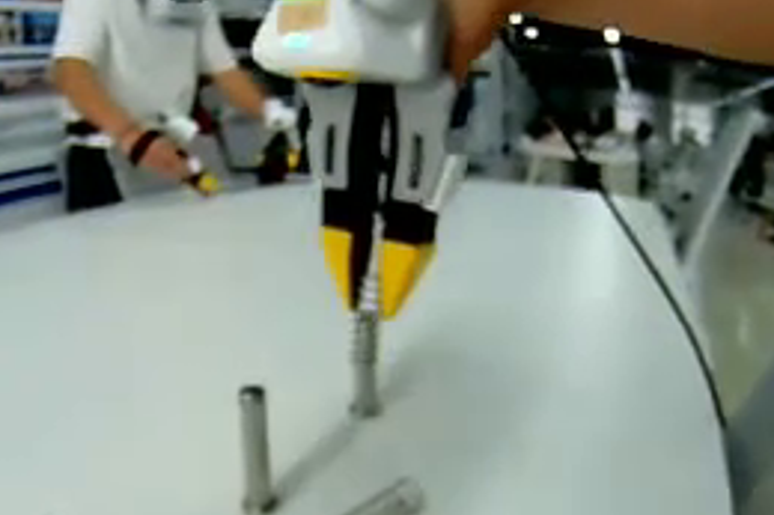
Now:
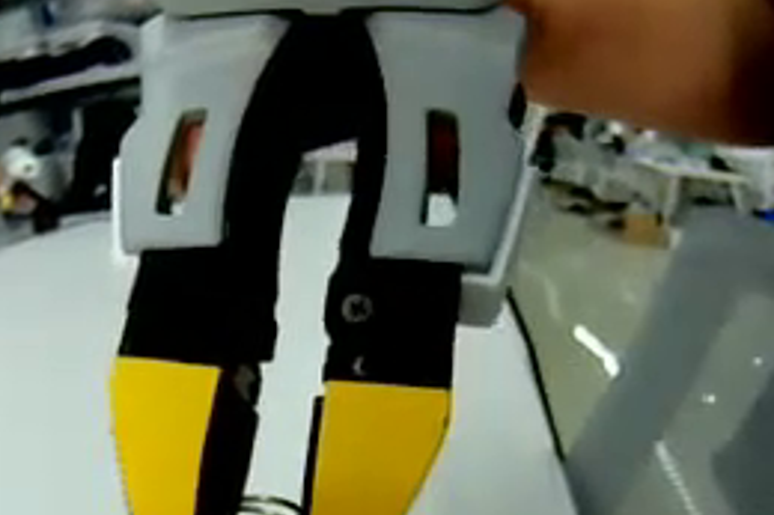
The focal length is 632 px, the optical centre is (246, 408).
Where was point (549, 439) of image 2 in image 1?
[713, 412]
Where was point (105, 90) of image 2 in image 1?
hidden
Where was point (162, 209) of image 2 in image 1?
moved
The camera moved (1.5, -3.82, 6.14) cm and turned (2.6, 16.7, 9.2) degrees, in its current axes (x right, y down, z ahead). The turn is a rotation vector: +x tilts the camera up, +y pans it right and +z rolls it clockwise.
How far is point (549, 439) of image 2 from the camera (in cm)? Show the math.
Same point in image 1: (713, 412)
Lens distortion: too large to triangulate
Estimated depth ≈ 34.8 cm
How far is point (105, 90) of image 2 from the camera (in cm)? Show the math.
Same point in image 1: hidden, so can't triangulate
Estimated depth ≈ 226.4 cm
